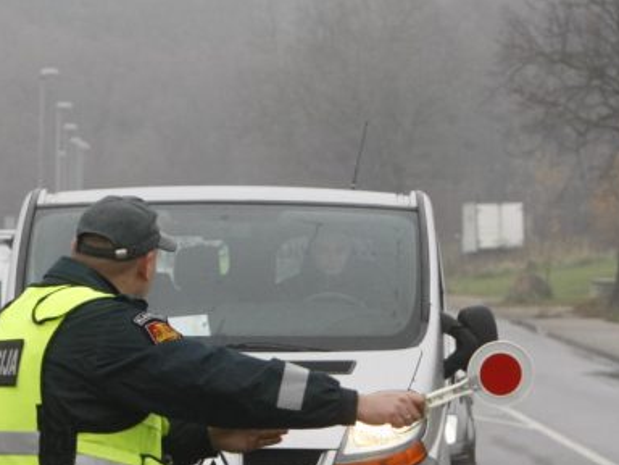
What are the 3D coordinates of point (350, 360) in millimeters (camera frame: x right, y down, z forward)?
(160, 500, 9395)

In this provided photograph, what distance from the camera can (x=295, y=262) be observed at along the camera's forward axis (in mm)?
10072

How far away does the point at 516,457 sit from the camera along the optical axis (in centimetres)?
2176

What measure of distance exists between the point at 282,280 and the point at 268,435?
4321 mm

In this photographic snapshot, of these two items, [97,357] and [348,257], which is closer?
[97,357]

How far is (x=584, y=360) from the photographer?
43.4 meters

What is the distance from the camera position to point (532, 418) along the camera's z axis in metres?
27.5

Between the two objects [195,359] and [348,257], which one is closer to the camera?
[195,359]

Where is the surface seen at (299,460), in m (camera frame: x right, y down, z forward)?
(-0.04, 0.83, 8.77)

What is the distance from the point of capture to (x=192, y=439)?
221 inches

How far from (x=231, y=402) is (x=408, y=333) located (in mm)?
4660

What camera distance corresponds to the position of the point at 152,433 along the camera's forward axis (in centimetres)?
535

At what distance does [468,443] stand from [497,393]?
7.85 meters

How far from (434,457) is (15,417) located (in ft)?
12.9

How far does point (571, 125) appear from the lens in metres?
65.6

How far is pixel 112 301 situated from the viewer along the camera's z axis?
5.28m

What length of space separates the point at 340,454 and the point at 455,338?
52.8 inches

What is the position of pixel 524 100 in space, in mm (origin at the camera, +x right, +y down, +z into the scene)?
(5855, -3572, 65701)

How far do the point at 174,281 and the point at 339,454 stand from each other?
4.90 feet

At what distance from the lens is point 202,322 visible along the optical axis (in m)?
9.69
